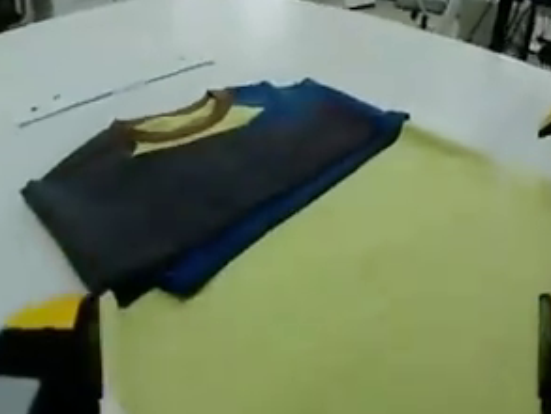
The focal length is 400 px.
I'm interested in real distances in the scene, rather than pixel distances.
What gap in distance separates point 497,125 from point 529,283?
0.247m

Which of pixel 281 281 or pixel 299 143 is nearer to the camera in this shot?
pixel 281 281

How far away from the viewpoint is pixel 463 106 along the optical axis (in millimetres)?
441

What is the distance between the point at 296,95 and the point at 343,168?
15.0cm

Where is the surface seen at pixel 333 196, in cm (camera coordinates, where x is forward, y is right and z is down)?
(31.0, 4.6, -0.8)

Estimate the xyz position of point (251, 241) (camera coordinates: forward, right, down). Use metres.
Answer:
(0.270, -0.017, 0.024)

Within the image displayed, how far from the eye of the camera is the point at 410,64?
55.3 centimetres

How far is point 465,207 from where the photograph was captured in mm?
296

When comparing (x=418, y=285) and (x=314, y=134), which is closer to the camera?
(x=418, y=285)

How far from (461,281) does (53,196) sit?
314 millimetres

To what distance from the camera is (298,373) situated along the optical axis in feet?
0.645

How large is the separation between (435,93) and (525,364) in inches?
15.00

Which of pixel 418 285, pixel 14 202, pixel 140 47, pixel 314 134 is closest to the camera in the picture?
pixel 418 285

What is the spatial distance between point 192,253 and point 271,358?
0.287 feet

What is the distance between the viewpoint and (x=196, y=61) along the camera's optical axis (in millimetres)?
547

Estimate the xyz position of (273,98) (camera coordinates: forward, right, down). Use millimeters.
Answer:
(438, -3, -122)

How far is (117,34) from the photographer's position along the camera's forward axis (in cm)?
67.0

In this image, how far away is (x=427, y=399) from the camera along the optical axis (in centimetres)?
17.9

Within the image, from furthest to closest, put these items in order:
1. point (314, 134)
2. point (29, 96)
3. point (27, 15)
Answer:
1. point (27, 15)
2. point (29, 96)
3. point (314, 134)

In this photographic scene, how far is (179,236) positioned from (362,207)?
13.7 cm

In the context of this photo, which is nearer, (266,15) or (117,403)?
(117,403)

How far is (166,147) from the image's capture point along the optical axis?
0.355 metres

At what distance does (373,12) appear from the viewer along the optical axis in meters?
4.034
